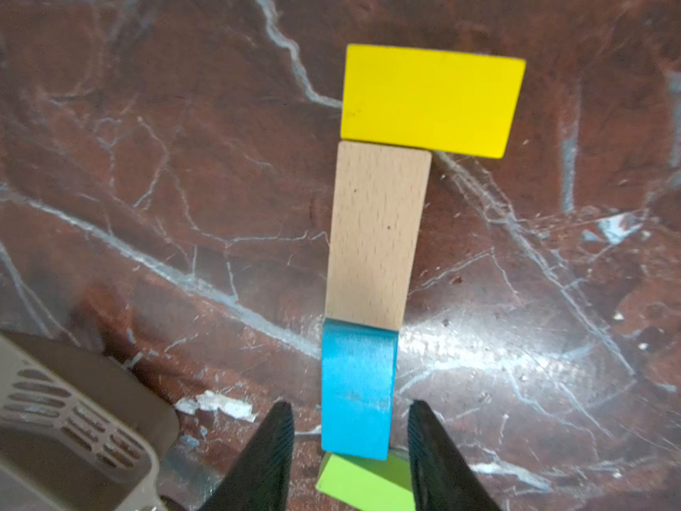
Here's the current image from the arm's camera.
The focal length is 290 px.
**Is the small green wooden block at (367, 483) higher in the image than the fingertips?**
No

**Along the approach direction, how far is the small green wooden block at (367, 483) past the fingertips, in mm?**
11 millimeters

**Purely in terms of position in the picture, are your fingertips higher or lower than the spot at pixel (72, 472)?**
Higher

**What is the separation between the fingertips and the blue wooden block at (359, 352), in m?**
0.022 meters

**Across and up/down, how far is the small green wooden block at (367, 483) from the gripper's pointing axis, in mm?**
8 millimeters right; 61 millimeters down

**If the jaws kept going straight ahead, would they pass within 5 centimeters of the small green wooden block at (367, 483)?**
No

